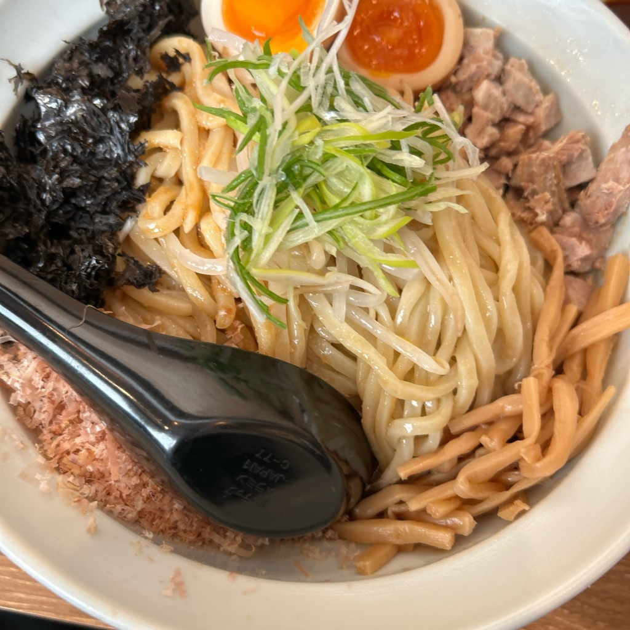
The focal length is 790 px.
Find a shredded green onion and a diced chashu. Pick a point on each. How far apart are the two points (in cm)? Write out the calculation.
Shredded green onion: pixel (324, 165), depth: about 23.4 cm
Diced chashu: pixel (550, 179), depth: about 27.8 cm
Difference in the image plane: about 8.0 cm
Depth difference = 27.8 - 23.4 = 4.4 cm
Distance = sqrt(difference in the image plane^2 + depth difference^2) = sqrt(8.0^2 + 4.4^2) = 9.1 cm
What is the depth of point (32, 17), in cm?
27.2
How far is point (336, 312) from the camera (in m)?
0.245
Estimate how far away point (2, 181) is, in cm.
25.1
